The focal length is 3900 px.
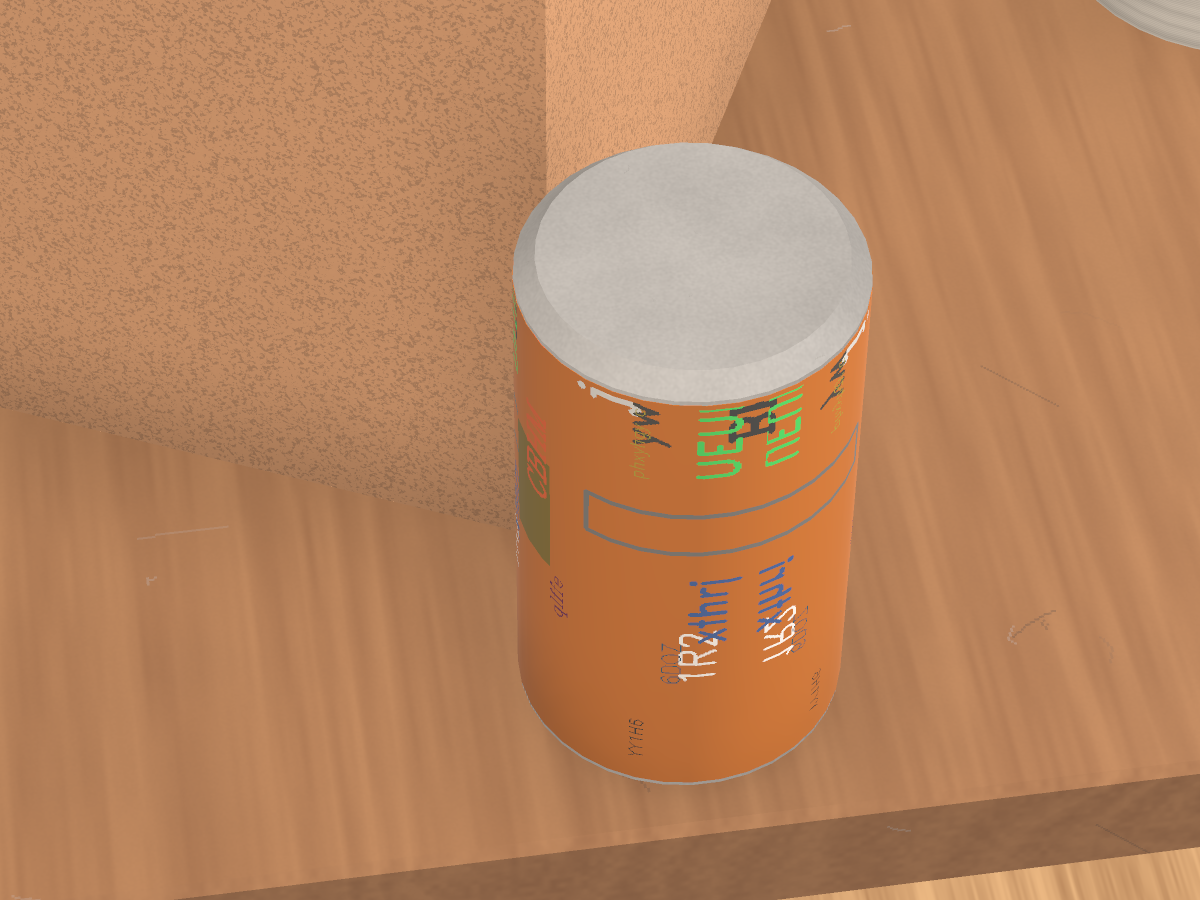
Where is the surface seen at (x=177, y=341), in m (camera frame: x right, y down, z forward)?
(-0.088, -0.023, 0.814)

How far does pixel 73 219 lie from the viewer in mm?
796

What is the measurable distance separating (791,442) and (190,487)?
0.577 ft

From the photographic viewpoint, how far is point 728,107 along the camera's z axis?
91.3cm

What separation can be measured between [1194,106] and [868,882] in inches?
8.72

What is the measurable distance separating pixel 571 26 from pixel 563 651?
0.122 meters

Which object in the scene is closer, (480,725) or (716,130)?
(480,725)

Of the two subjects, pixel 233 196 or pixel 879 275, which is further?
pixel 879 275

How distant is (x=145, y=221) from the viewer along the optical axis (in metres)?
0.789

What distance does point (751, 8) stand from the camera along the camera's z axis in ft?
3.001

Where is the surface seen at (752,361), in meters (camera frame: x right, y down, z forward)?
(0.027, -0.016, 0.694)

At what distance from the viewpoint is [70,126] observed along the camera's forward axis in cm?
77.5

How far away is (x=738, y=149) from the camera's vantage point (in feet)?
2.392

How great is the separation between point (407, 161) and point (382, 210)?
0.053 ft

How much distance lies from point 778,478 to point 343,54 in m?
0.116

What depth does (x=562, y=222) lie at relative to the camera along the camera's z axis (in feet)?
2.350

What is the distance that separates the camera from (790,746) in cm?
78.2

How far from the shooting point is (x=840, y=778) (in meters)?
0.784

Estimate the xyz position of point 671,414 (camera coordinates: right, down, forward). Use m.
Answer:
(0.013, -0.006, 0.695)

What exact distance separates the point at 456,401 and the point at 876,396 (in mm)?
104

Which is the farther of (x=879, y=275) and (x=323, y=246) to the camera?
(x=879, y=275)
